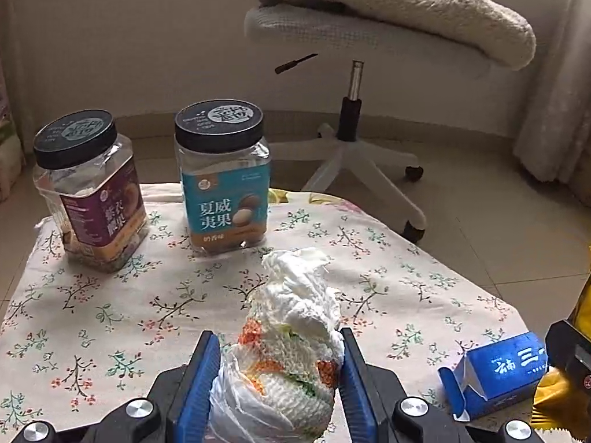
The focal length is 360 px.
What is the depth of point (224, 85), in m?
1.14
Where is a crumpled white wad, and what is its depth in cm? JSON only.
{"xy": [279, 363], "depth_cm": 10.2}
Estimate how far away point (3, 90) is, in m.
0.85
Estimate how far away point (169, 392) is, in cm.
8.6
